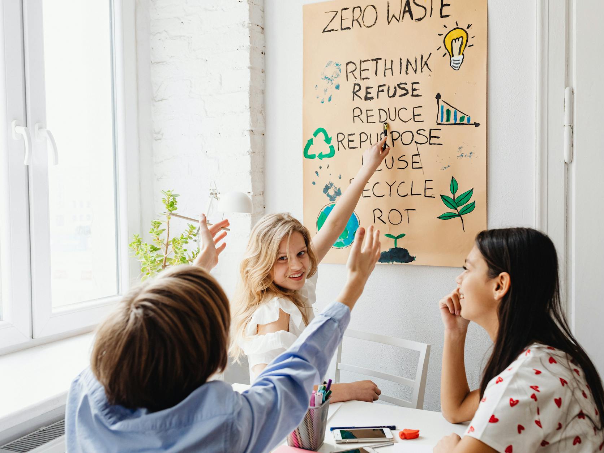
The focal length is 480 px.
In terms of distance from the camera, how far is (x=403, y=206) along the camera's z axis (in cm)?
196

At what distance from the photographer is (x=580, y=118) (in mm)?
1682

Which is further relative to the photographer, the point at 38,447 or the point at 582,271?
the point at 582,271

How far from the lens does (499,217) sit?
184cm

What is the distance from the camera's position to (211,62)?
2205 millimetres

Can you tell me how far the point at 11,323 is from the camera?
1.75 m

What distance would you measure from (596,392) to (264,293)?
37.7 inches

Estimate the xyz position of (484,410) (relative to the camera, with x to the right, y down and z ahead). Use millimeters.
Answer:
(366, 371, 961)

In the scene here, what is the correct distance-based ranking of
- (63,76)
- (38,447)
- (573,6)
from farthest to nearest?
(63,76) → (573,6) → (38,447)

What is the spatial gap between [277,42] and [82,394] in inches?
71.1

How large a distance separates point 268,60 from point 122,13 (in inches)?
27.4

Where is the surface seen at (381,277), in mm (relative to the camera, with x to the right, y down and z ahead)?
(335, 214, 2024)

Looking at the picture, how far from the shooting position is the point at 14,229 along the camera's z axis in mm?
1758

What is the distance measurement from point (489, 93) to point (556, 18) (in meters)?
0.33

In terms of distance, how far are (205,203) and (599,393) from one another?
5.60 feet

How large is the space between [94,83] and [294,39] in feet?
2.96

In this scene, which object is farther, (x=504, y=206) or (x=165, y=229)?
(x=165, y=229)

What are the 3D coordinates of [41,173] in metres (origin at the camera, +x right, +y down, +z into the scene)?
(-0.98, -0.20, 1.85)

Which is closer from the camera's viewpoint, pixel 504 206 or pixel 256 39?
pixel 504 206

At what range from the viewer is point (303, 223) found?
214 centimetres

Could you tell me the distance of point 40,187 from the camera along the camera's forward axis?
1.85 m

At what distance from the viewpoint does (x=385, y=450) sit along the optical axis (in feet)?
3.86

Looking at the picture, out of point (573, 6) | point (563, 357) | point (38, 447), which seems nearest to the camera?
point (563, 357)
